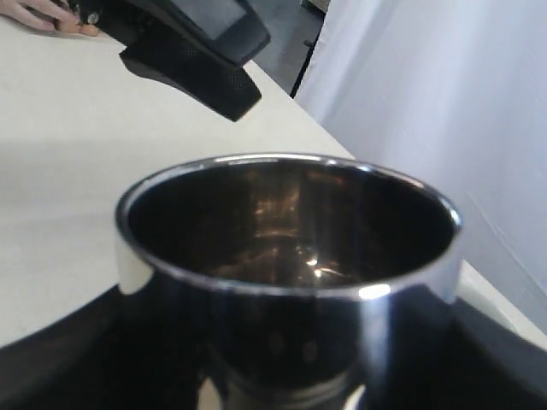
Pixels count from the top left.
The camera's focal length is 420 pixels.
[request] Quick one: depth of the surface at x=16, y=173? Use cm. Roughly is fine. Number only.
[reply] 37
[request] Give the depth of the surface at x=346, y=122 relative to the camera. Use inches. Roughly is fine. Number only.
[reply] 40
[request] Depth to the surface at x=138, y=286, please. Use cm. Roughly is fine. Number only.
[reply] 8
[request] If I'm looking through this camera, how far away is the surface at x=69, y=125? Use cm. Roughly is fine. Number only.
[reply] 45
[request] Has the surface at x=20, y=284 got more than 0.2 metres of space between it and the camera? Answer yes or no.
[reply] yes
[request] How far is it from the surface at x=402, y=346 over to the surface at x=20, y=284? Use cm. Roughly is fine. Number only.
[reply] 30
